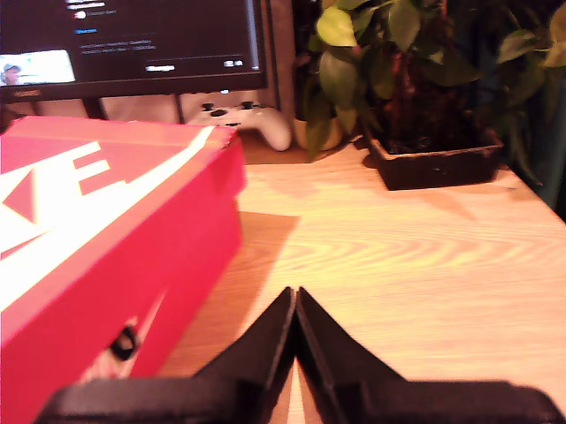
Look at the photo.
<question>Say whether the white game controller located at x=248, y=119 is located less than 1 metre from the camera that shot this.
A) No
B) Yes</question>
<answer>B</answer>
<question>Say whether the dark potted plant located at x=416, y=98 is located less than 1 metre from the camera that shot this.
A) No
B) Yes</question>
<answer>B</answer>
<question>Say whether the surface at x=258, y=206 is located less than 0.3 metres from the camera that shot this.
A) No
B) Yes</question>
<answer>A</answer>
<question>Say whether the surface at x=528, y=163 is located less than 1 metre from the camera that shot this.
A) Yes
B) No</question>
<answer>A</answer>
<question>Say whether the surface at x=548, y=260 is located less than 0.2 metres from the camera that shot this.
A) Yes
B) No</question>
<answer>B</answer>
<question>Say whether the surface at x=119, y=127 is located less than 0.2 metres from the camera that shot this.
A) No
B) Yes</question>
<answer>A</answer>
